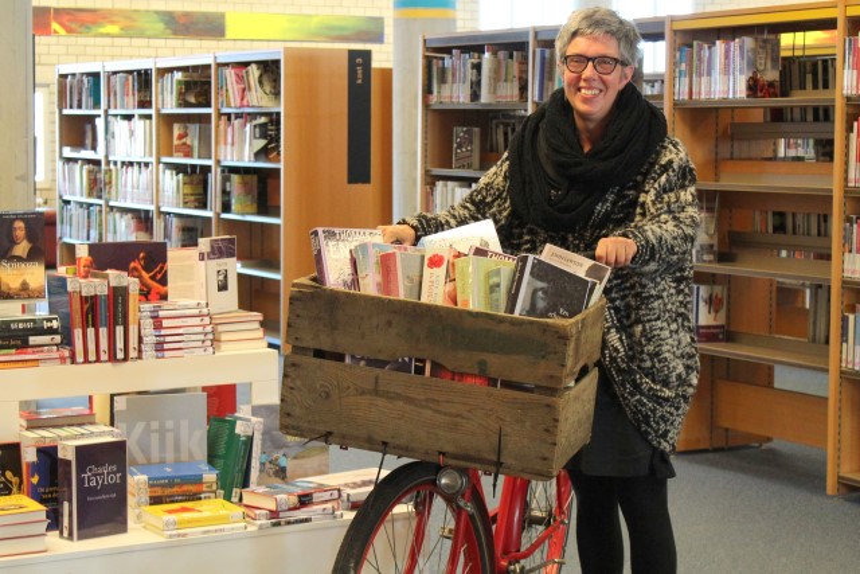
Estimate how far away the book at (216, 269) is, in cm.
368.9
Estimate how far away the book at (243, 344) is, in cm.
363.7
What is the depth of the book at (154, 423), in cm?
343.2
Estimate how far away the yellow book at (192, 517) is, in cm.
317.4
